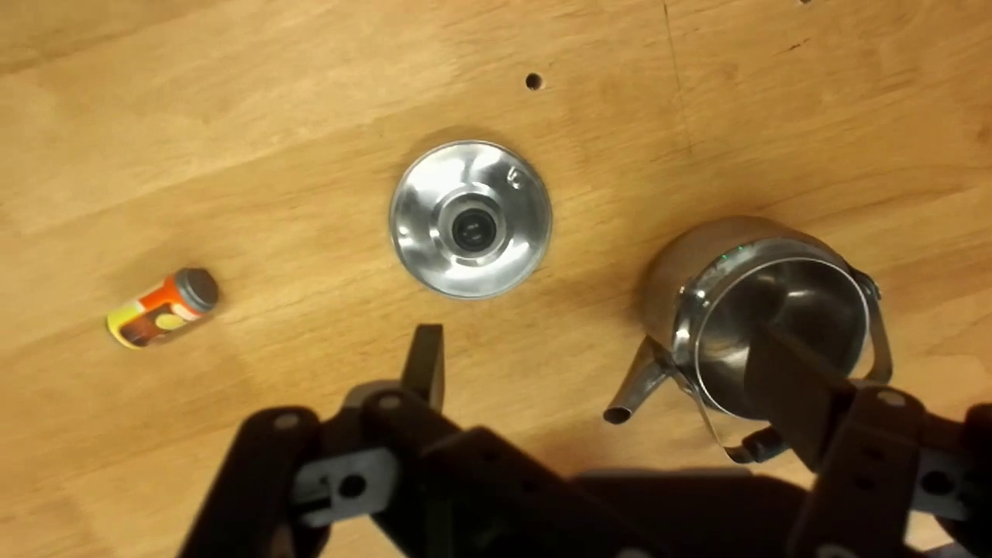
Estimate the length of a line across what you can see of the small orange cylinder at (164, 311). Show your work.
True span ≈ 2.6 cm
Opposite edges: (152, 289), (176, 330)
Span in the image = sqrt((176 - 152)^2 + (330 - 289)^2) = 48 px
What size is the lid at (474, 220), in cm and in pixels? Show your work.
True span ≈ 9.5 cm
Opposite edges: (389, 220), (552, 220)
Span in the image = 552 - 389 = 163 px
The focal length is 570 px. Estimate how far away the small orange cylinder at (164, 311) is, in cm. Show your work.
Distance from the camera = focal length * true span / span in the image = 570 * 2.6 / 48 = 30.9 cm
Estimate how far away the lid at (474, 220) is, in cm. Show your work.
Distance from the camera = focal length * true span / span in the image = 570 * 9.5 / 163 = 33.2 cm
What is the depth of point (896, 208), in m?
0.366
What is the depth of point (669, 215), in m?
0.354
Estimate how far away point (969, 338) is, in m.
0.404
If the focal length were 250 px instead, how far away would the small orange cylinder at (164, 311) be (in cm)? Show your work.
Distance from the camera = focal length * true span / span in the image = 250 * 2.6 / 48 = 13.5 cm
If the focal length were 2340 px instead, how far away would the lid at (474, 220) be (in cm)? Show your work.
Distance from the camera = focal length * true span / span in the image = 2340 * 9.5 / 163 = 136.4 cm
